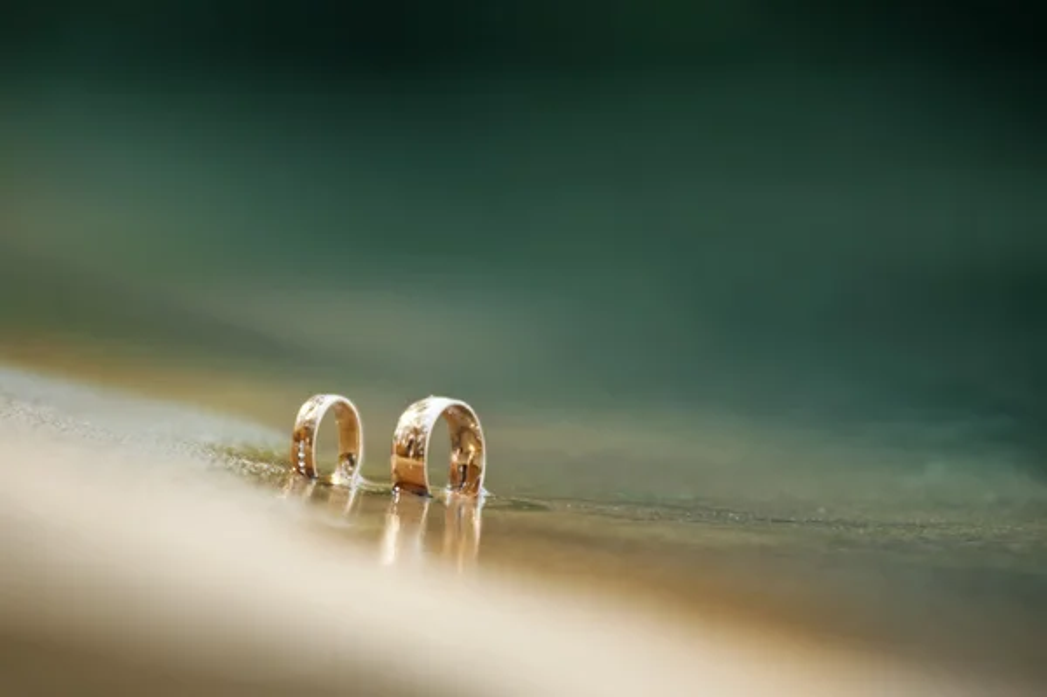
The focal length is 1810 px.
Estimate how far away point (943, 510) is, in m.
0.406
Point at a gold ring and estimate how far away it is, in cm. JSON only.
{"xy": [419, 444], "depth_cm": 37.5}
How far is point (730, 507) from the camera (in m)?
0.405
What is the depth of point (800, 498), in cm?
40.9
